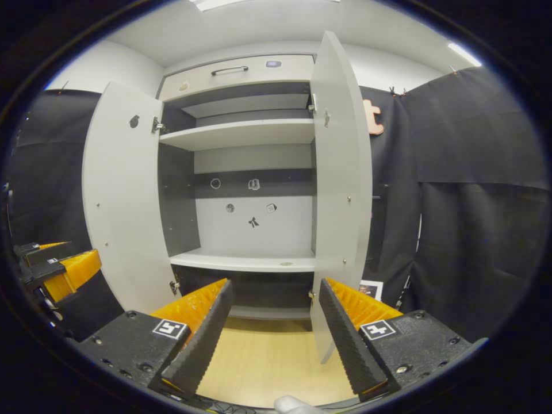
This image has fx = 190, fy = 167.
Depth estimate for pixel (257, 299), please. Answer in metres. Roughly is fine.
0.67 metres
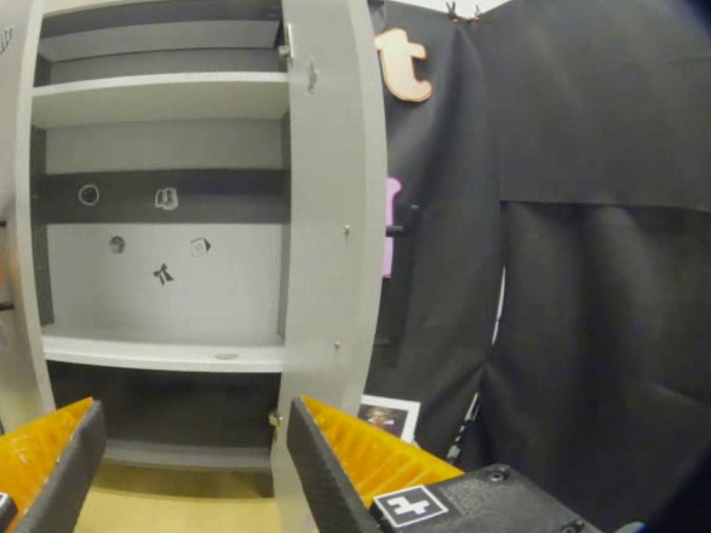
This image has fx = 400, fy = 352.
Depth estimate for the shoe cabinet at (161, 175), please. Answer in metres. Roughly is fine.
0.74 metres
